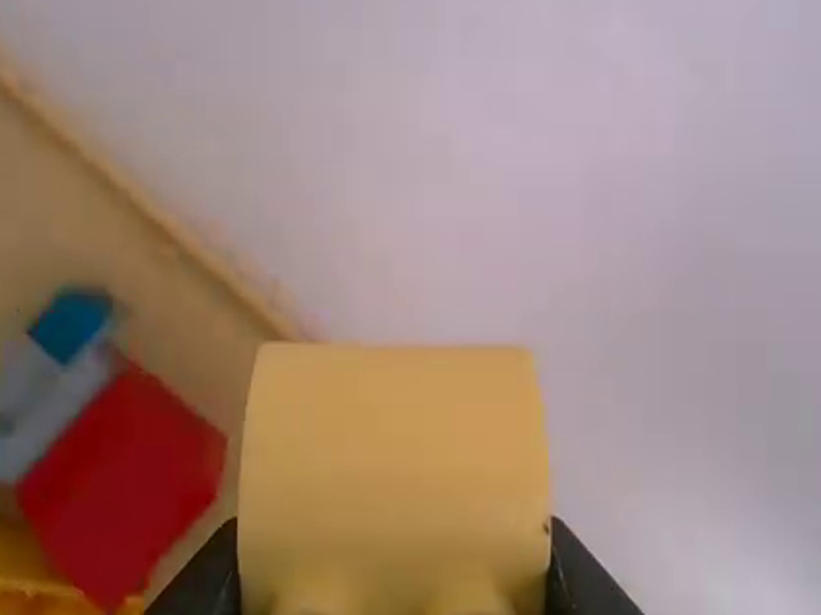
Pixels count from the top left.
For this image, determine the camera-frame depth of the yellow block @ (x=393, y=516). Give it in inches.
In camera coordinates, the yellow block @ (x=393, y=516) has a depth of 3.2 inches.
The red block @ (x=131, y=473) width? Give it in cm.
The real width of the red block @ (x=131, y=473) is roughly 3.9 centimetres.
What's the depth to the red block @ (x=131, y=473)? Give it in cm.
The red block @ (x=131, y=473) has a depth from the camera of 14.6 centimetres.
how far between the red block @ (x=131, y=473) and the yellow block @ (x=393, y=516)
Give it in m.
Going straight from the red block @ (x=131, y=473) to the yellow block @ (x=393, y=516) covers 0.083 metres.
